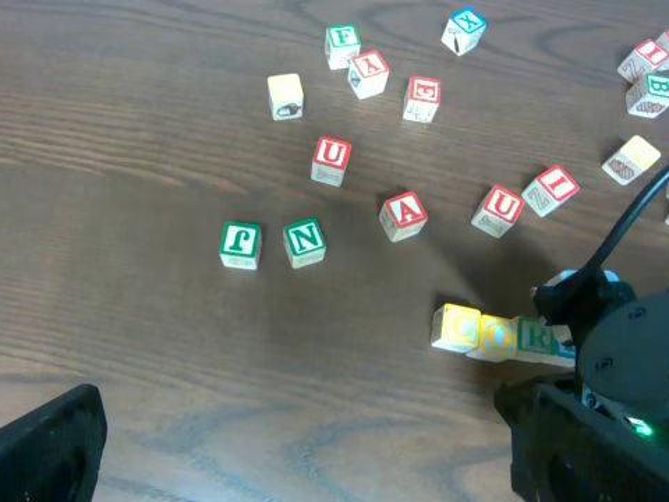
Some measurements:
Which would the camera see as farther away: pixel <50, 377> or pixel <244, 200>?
Probably pixel <244, 200>.
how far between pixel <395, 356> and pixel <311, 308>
8.0 centimeters or so.
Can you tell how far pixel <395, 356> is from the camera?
I'd estimate 37.9 centimeters.
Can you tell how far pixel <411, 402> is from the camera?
About 36.6 centimeters from the camera.
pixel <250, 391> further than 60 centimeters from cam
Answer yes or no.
No.
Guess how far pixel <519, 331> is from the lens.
The depth is 36.6 centimeters.
